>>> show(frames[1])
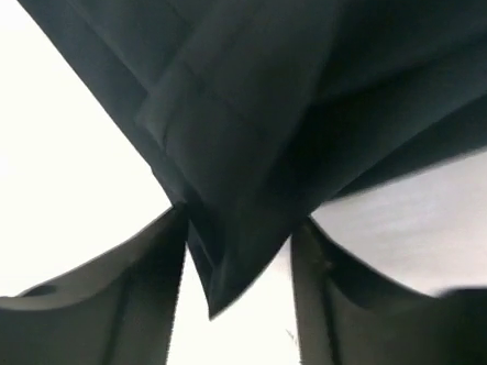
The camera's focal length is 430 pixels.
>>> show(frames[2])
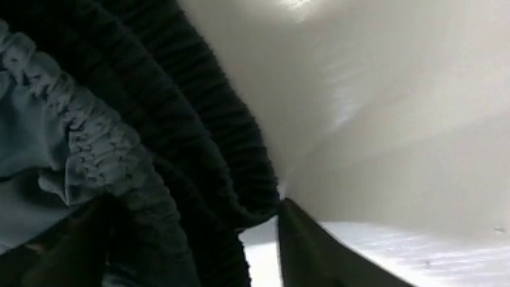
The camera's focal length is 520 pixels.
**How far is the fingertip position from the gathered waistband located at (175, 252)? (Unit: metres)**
approx 0.018 meters

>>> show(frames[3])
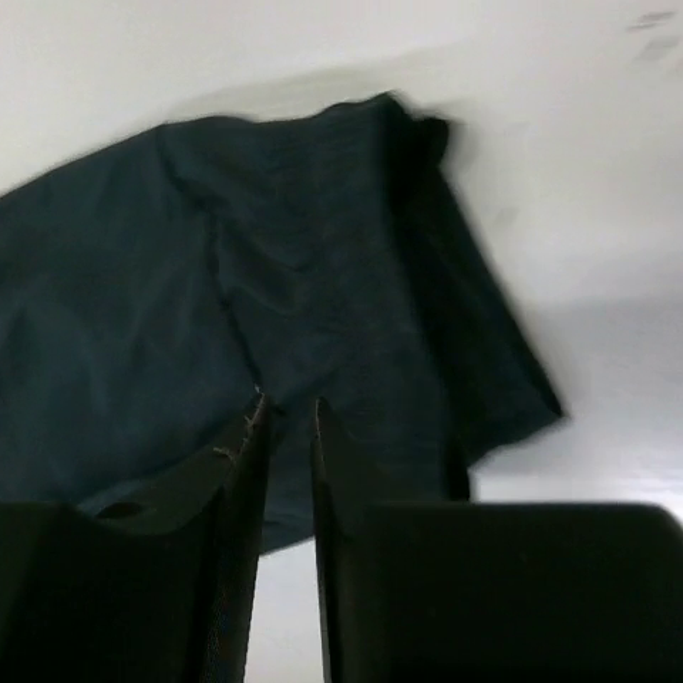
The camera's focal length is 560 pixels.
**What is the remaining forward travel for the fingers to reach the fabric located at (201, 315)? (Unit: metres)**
0.101 meters ahead.

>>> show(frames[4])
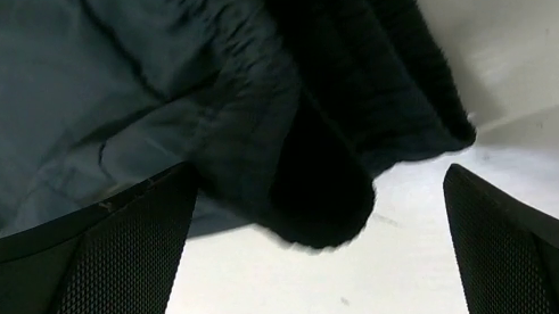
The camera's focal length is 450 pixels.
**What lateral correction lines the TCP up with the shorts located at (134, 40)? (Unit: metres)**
Should be 0.073 meters to the left.

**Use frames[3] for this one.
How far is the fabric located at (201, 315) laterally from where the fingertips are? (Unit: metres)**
Something like 0.048 meters to the left.

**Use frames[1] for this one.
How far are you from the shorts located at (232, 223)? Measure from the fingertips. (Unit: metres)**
It's 0.018 meters.

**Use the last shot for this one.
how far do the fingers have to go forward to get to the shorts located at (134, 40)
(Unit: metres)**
0.052 meters along the approach axis.

